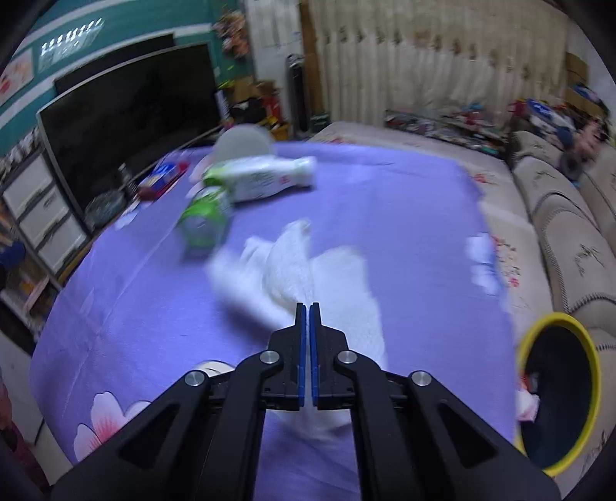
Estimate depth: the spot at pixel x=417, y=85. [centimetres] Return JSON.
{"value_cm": 185.9}
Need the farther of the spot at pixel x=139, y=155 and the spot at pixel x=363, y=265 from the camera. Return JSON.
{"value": "spot at pixel x=139, y=155"}
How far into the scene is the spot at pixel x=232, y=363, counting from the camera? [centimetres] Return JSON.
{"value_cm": 16.7}
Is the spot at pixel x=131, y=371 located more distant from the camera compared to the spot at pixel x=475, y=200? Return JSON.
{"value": false}
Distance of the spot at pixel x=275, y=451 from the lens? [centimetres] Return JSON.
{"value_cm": 11.8}
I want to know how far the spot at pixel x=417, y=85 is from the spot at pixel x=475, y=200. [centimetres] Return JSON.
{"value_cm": 252.1}
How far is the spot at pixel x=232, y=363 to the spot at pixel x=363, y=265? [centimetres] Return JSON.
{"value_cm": 14.5}
